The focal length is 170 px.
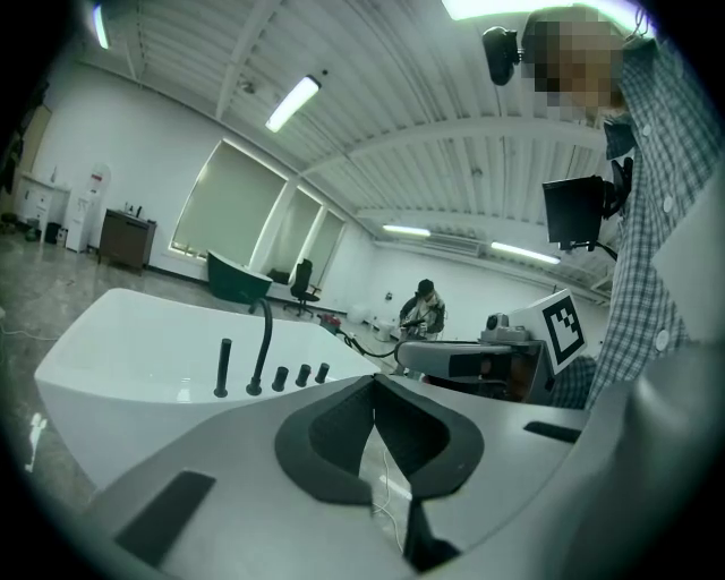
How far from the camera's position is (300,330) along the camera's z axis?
1.355 meters

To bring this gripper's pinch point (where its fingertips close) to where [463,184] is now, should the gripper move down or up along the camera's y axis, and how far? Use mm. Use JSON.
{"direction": "up", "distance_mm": 1535}

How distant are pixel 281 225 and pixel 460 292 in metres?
4.433

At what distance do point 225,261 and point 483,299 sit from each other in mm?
5225

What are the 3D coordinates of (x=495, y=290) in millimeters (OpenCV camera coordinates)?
(2951, 71, 3381)

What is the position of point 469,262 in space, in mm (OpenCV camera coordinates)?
(2372, -584, 3585)

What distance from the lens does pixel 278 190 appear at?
3123mm

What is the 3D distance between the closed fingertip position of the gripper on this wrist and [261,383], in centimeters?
64.3

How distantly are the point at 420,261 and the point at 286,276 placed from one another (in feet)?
11.529

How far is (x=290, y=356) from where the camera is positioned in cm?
126.3

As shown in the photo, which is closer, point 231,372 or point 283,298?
point 231,372

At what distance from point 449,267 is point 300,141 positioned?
165.84 inches

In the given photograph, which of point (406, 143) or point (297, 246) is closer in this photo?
point (406, 143)

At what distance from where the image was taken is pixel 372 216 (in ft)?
13.171

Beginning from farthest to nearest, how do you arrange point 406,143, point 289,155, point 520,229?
point 289,155 > point 520,229 > point 406,143

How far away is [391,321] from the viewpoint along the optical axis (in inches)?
182.42

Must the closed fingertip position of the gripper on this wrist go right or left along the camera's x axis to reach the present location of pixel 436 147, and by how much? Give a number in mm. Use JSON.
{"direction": "right", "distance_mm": 846}

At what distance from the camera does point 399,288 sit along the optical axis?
4.824 metres

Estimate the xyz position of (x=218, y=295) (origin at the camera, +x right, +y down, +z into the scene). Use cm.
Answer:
(-256.0, 13.2, 240.1)

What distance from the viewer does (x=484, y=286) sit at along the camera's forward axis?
3547 millimetres

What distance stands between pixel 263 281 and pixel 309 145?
2572 millimetres

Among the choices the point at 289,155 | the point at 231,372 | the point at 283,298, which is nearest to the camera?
the point at 231,372

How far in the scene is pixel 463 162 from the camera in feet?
5.487

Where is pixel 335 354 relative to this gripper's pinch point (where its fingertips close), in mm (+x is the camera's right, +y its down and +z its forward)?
(-255, 480, 1195)

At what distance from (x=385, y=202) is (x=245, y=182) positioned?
2920 mm

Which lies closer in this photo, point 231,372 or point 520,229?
point 231,372

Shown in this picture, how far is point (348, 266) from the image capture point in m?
5.015
